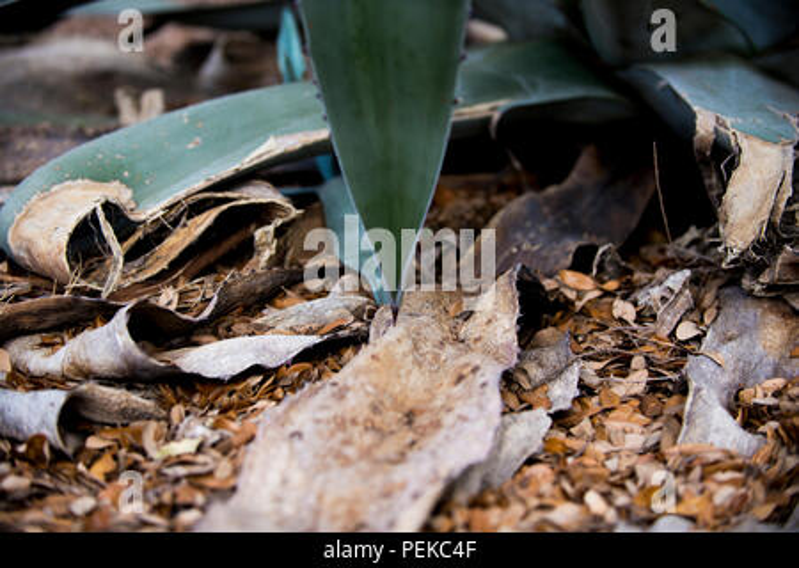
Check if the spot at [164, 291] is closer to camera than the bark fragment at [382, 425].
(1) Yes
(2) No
2
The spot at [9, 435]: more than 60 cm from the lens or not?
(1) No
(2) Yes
2
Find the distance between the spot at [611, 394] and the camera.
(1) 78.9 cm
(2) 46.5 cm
1
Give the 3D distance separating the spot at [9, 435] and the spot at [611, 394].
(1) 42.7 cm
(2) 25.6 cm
1
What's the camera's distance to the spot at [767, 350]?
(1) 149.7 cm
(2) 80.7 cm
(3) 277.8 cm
2
